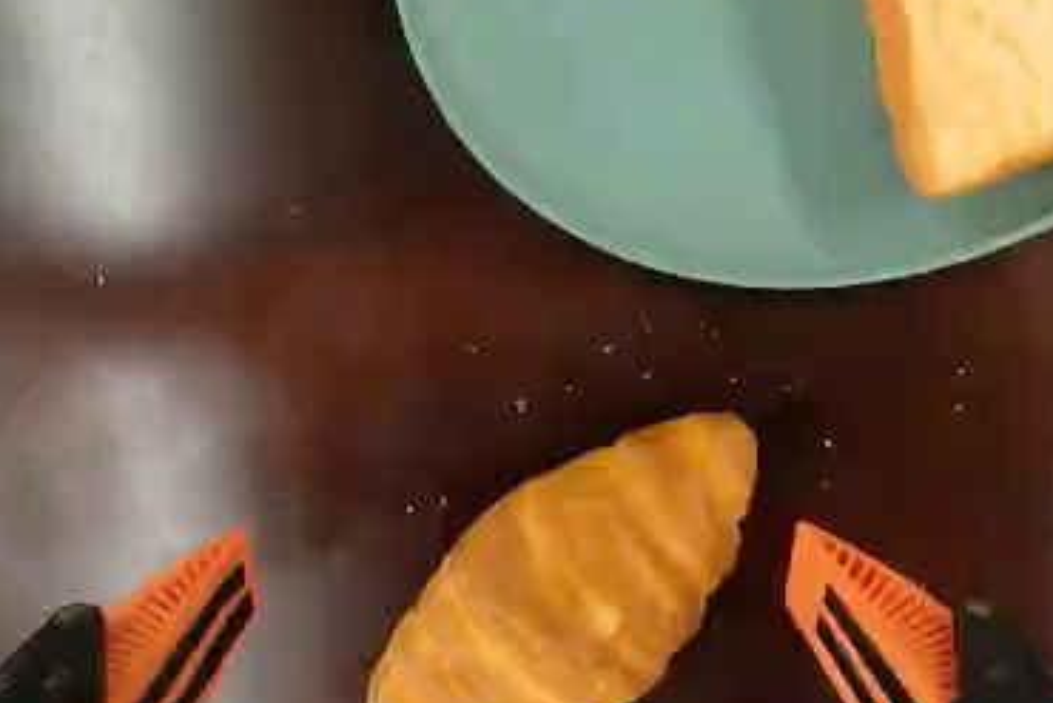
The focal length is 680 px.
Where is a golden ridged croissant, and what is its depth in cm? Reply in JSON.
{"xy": [556, 613], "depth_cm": 17.9}
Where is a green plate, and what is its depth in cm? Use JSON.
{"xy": [638, 29], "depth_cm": 21.3}
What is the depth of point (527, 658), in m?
0.181
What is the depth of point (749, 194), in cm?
20.5
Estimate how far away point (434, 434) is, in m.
0.238
